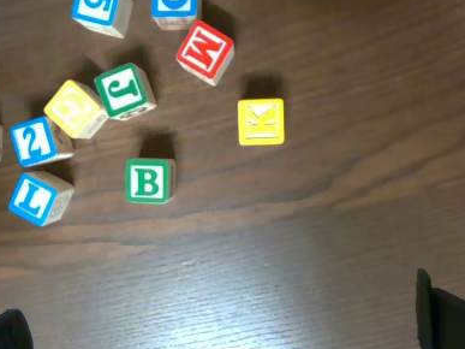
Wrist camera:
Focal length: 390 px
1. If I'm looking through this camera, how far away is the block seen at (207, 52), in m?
0.262 meters
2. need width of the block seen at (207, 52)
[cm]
3.3 centimeters
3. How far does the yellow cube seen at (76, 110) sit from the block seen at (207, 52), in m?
0.100 meters
